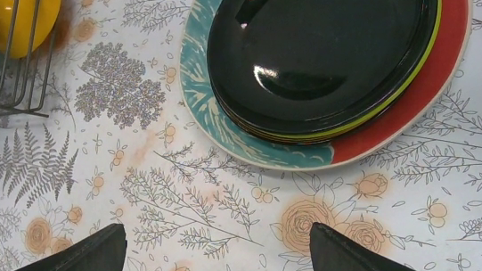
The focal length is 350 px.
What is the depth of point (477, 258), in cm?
22.0
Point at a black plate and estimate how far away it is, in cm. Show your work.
Pixel: (312, 46)
Edges: (208, 52), (424, 52)
Span in the image = 424 - 208 = 216 px
True span ≈ 14.3 cm
Distance from the camera = focal length * true span / span in the image = 350 * 14.3 / 216 = 23.2 cm
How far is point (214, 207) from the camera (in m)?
0.300
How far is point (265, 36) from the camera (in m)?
0.252
